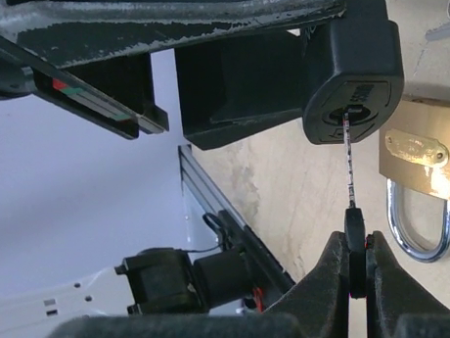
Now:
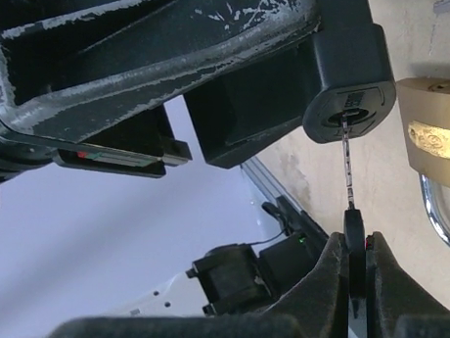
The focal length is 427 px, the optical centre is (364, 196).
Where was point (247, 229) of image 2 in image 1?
[177, 242]
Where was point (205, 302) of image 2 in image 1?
[131, 302]
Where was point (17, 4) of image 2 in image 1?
out of view
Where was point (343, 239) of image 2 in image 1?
on the gripper
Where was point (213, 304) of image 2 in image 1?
[140, 305]
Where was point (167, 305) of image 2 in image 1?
[88, 299]
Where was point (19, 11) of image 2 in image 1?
out of view
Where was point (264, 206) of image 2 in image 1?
[205, 217]
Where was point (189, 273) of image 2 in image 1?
[118, 270]
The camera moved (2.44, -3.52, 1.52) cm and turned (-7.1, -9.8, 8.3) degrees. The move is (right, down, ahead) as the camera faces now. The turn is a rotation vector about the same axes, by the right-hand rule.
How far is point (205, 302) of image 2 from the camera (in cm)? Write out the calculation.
Match in image 1: (131, 302)
Lens distortion: small
Corrected for the turn = (131, 302) rotated by (7.1, 9.8, -8.3) degrees = (235, 266)
Shift in y = 266 - 302 = -36 px
Pixels from centre = 266 - 196 = 70 px
Depth = (focal length · move down - pixels from centre · move ahead) / shift = (427 · (-3.52) - 70 · 1.52) / (-36) = (-1503.04 - 106.4) / (-36) = -1609.44 / (-36) = 44.7 cm
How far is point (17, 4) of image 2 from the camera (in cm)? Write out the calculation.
Match in image 1: out of view, so can't triangulate
Estimated depth ≈ 11.5 cm
